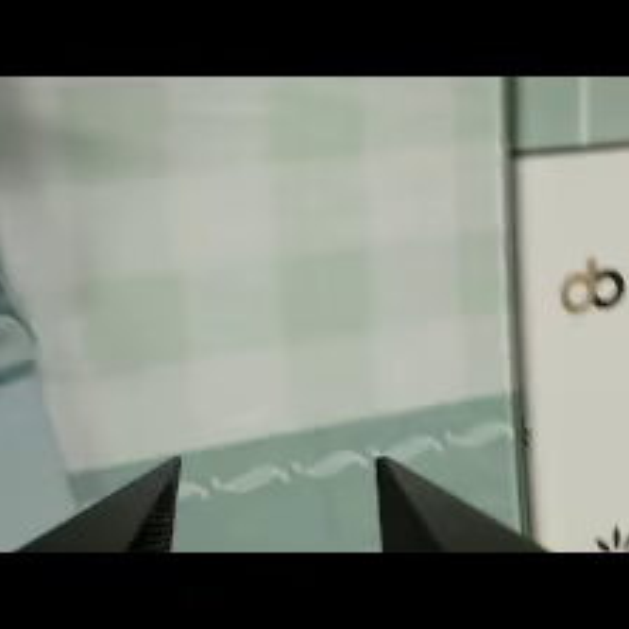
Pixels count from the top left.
(1) What's the depth of point (276, 154) in this frame? Report lengths in cm.
Solution: 28.2 cm
(2) Point (562, 389) — depth? Report lengths in cm.
Solution: 33.0 cm
(3) Tell me how far into the scene point (188, 534) sits, measured from the camera. Report lengths in cm.
Solution: 28.3 cm
(4) Give me the depth of point (610, 420). Report lengths in cm.
Solution: 33.9 cm
(5) Give the depth of point (111, 508) relative to the camera. Report lengths in cm.
Solution: 14.7 cm
